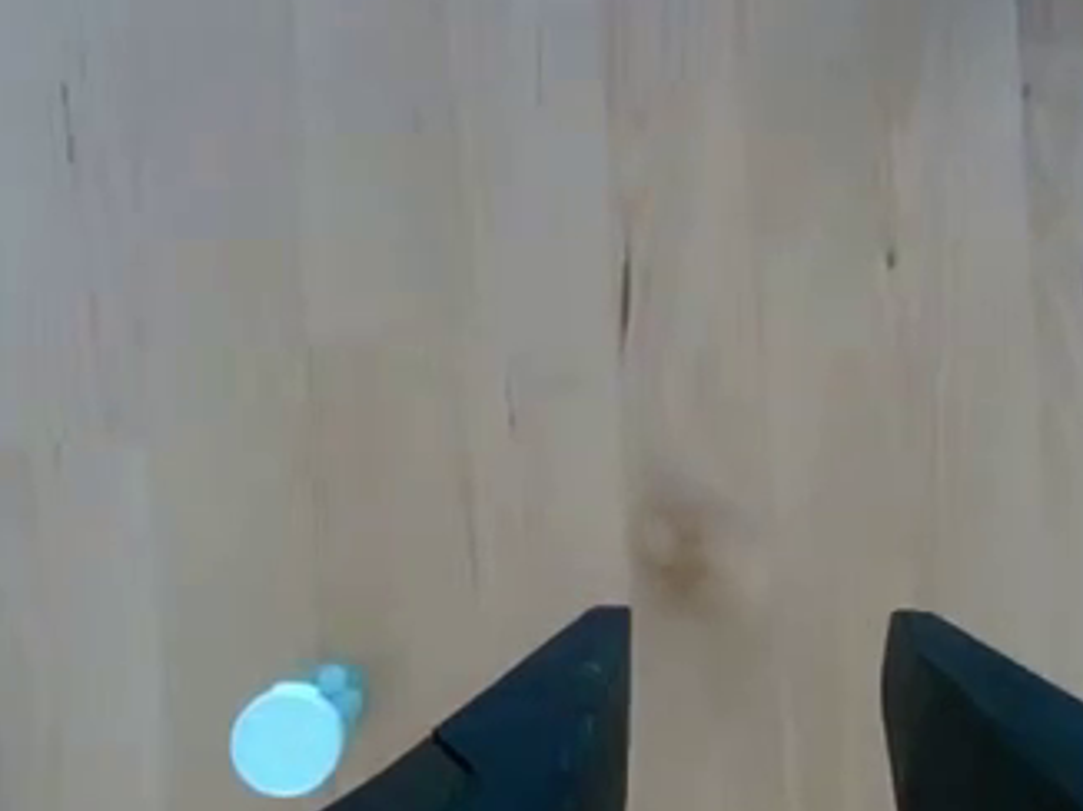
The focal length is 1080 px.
Do you know how wide the white cap at x=290, y=726 is, in mm? Tell me briefly. 28 millimeters wide.
What's the depth of the white cap at x=290, y=726 in this frame, in mm? Answer in a sentence. It's about 267 millimeters away.
